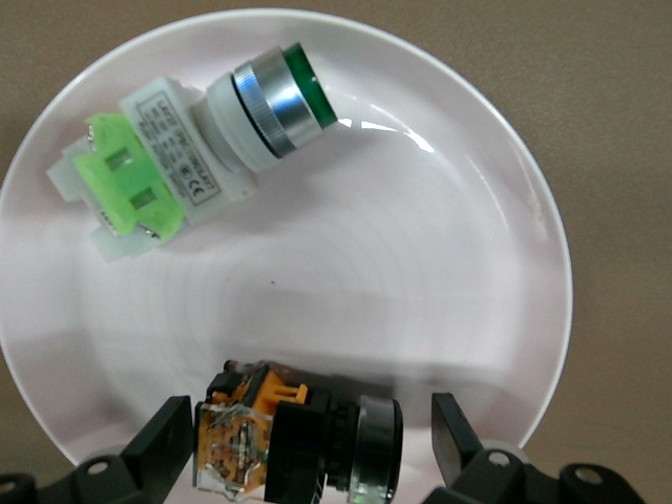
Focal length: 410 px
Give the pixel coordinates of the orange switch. (299, 437)
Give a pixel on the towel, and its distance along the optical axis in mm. I don't see the towel anywhere in the frame.
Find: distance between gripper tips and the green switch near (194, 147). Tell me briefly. That's about 108 mm.
